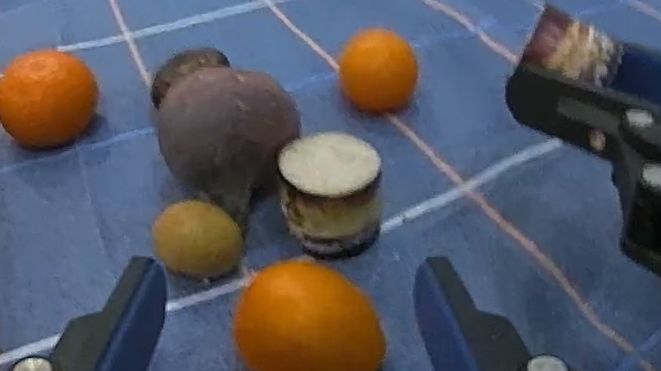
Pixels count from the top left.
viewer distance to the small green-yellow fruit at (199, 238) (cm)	15.3
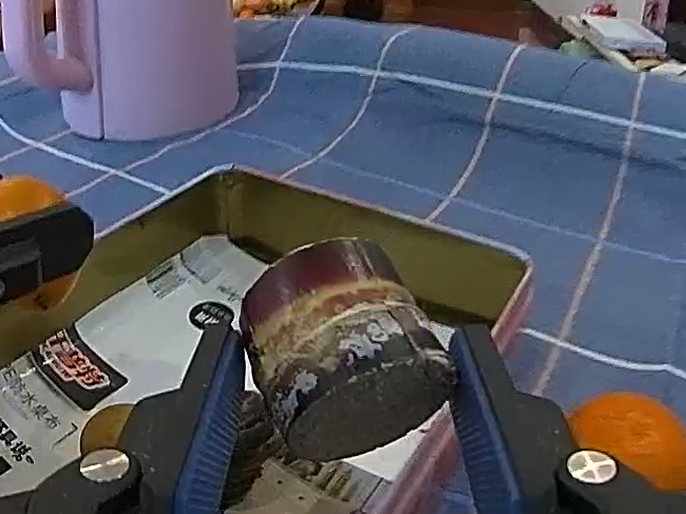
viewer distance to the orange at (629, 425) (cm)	17.0
